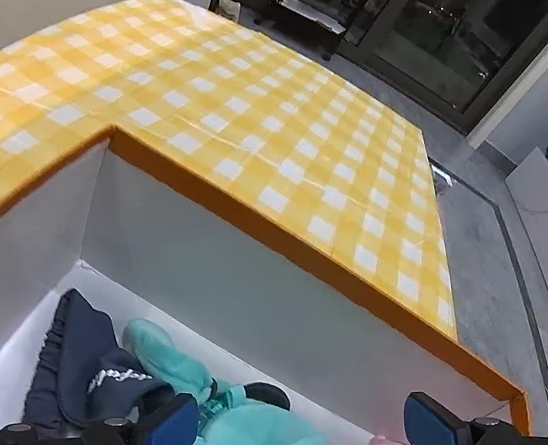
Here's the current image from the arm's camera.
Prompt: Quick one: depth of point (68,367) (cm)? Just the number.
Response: 21.1

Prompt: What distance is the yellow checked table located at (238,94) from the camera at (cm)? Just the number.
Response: 56.1

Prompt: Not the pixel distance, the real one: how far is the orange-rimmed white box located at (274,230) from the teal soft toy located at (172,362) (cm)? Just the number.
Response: 8.7

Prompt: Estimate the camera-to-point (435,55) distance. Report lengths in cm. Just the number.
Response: 239.1

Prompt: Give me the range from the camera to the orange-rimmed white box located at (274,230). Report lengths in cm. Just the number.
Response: 22.4

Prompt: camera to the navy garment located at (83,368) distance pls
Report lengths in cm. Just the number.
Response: 21.7

